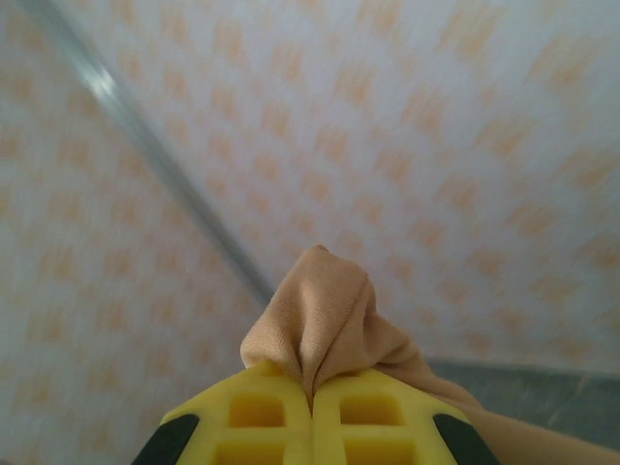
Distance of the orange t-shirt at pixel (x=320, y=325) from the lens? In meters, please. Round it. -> 0.08 m, roughly.
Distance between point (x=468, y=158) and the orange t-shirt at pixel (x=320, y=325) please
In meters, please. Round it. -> Estimated: 0.44 m.
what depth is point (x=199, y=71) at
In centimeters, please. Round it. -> Looks like 57 cm.
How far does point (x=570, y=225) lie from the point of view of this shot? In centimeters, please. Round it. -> That's 46 cm.
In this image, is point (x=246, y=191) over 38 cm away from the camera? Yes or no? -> yes
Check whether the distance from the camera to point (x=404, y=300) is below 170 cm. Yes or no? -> yes
